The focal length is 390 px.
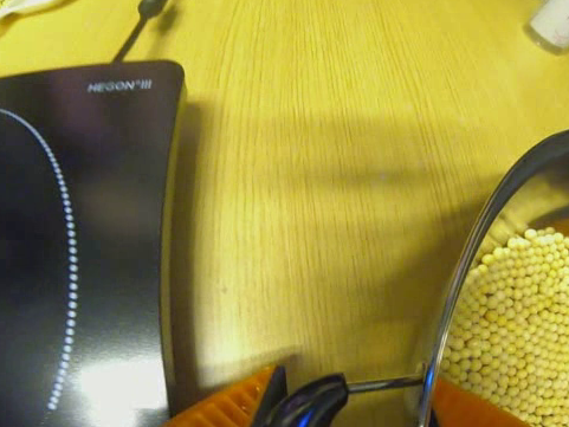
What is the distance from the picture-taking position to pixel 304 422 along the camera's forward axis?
104 mm

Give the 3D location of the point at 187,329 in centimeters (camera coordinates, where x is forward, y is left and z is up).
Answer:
(16.9, 4.8, -6.2)

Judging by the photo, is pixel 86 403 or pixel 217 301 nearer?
pixel 86 403

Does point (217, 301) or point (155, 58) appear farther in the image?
point (155, 58)

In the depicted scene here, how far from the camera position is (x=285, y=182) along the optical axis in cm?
20.6

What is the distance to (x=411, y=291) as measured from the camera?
0.19 meters

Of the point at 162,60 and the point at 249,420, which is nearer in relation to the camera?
the point at 249,420

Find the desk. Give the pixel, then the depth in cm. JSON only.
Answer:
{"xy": [323, 142], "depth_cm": 21.9}

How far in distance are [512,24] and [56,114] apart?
0.43 m

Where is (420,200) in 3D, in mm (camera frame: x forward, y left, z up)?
(210, -79, 9)

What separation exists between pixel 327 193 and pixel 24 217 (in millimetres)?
154

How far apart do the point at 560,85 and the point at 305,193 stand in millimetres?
299

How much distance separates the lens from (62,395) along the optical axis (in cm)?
10.6

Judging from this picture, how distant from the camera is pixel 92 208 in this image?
0.447ft

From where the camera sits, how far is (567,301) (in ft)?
0.55

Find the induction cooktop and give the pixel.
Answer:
(2, 258)

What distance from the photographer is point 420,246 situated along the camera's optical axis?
0.20m

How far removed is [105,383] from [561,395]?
218mm

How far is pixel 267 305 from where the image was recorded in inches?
7.03
